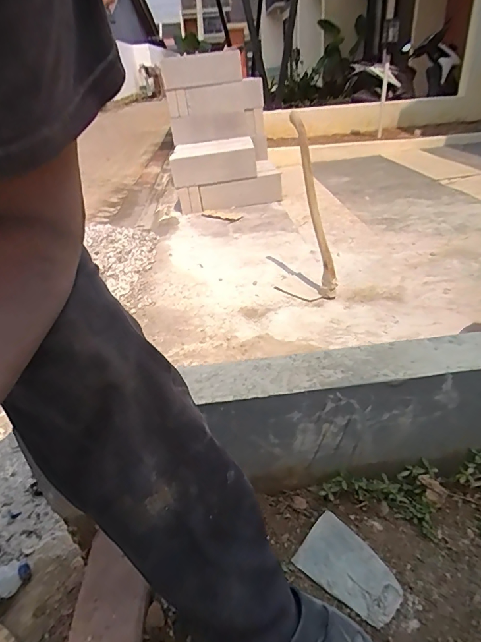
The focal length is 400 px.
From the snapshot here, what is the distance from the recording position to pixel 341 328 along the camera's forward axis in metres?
1.48

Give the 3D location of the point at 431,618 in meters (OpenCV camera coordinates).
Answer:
(0.261, 0.406, 0.549)

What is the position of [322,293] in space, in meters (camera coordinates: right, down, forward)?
(0.339, -0.113, 1.666)

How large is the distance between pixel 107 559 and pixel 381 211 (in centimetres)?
253.1

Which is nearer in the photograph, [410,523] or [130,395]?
[130,395]

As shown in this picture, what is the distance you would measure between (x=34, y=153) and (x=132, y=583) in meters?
0.64

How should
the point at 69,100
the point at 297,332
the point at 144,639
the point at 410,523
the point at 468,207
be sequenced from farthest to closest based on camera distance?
1. the point at 468,207
2. the point at 297,332
3. the point at 410,523
4. the point at 144,639
5. the point at 69,100

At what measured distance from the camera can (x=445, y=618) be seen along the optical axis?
0.55 meters

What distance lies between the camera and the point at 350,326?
1.47 meters

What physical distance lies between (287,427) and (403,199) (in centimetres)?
248.0

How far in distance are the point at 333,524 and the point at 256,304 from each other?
45.06 inches

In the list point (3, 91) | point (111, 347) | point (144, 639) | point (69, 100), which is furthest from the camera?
point (144, 639)

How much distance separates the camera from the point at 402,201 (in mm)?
2678

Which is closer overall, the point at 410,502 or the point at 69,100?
the point at 69,100

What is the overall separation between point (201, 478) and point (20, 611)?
2.253 feet

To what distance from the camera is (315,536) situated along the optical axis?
62.8cm

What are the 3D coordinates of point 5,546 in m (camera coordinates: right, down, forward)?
(-0.543, 0.520, 0.931)

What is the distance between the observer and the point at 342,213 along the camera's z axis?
2.51m

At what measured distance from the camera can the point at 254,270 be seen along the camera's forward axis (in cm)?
201.6

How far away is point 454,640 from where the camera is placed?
52.9cm

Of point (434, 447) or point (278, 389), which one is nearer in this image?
point (278, 389)

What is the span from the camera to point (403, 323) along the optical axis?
144.9cm
